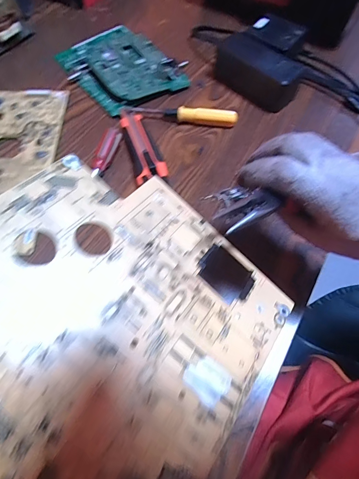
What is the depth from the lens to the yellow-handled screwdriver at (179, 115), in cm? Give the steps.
Edges: (123, 109), (237, 119)
Physical size across the view ~ 16.8 cm
Size in the image = sqrt((237 - 123)**2 + (119 - 109)**2) = 114 px
Focal length ~ 310 px
Distance = focal length * physical size / size in the image = 310 * 16.8 / 114 = 45.7 cm
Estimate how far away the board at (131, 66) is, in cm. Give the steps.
Edges: (56, 56), (189, 85)
Physical size across the view ~ 22.2 cm
Size in the image = sqrt((189 - 56)**2 + (85 - 56)**2) = 136 px
Distance = focal length * physical size / size in the image = 310 * 22.2 / 136 = 50.6 cm
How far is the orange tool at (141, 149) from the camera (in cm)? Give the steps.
Edges: (123, 112), (143, 184)
Physical size across the view ~ 10.1 cm
Size in the image = sqrt((143 - 123)**2 + (184 - 112)**2) = 75 px
Distance = focal length * physical size / size in the image = 310 * 10.1 / 75 = 41.7 cm
